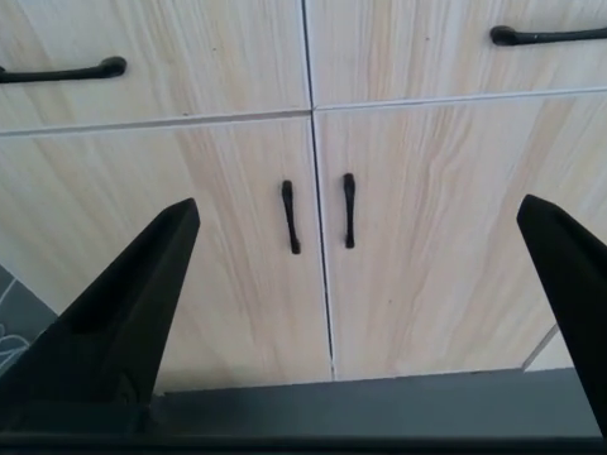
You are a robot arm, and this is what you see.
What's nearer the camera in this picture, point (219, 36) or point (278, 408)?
Point (219, 36), I think.
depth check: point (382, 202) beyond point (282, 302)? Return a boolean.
false
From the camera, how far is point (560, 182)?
Its depth is about 53.5 cm.
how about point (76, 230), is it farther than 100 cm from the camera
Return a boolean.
false
